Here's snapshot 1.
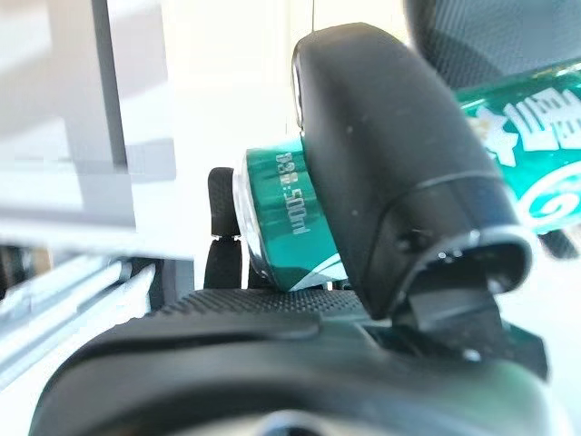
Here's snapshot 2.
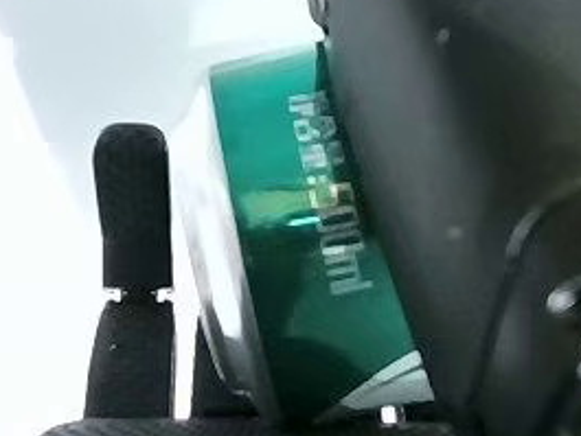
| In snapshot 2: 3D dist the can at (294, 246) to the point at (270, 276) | 5 mm |
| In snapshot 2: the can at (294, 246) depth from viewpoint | 80 mm |
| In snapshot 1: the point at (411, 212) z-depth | 43 mm |
